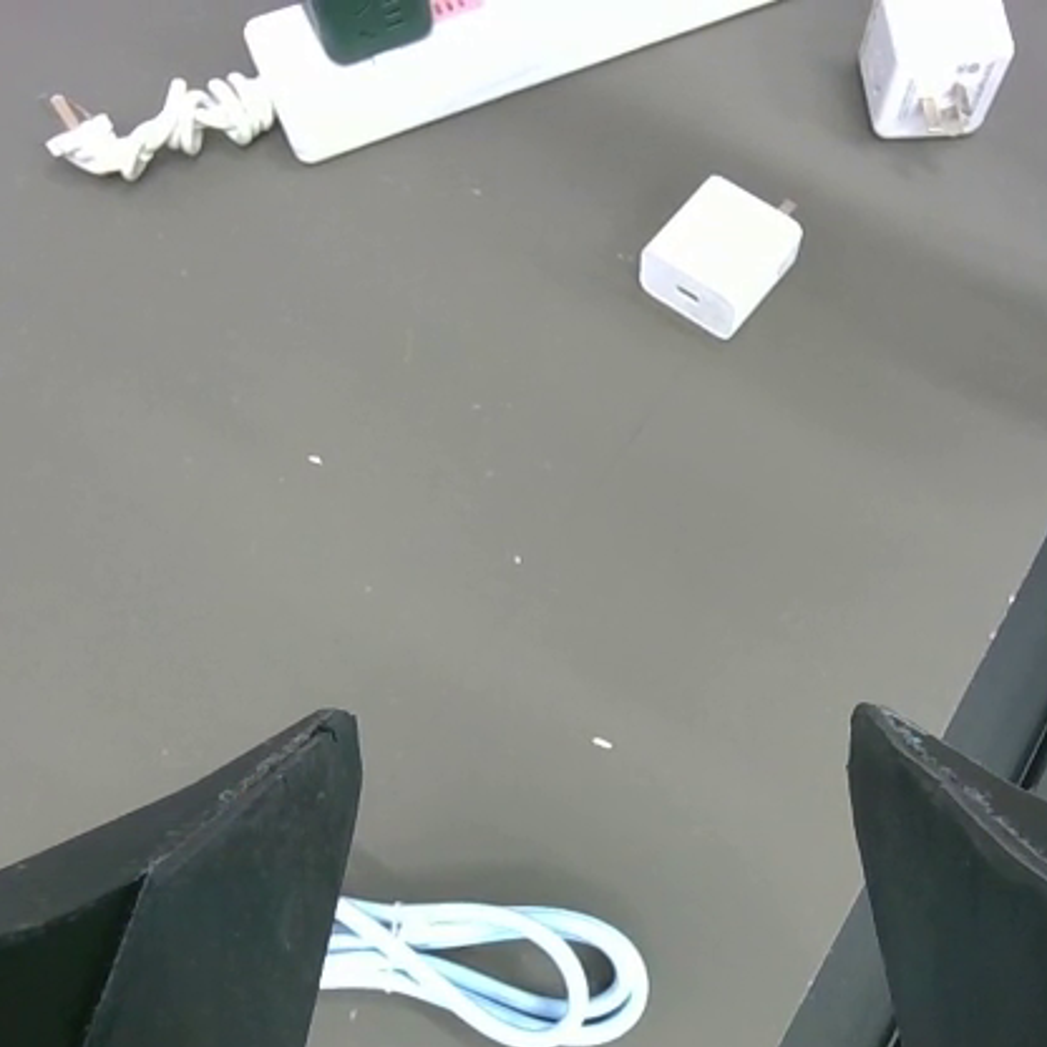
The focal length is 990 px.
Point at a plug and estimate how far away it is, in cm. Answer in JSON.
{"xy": [937, 56], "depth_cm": 46.4}
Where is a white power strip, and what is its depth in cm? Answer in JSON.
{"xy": [499, 49], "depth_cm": 50.1}
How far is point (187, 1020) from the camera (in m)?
0.09
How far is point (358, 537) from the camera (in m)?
0.44
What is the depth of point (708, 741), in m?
0.41
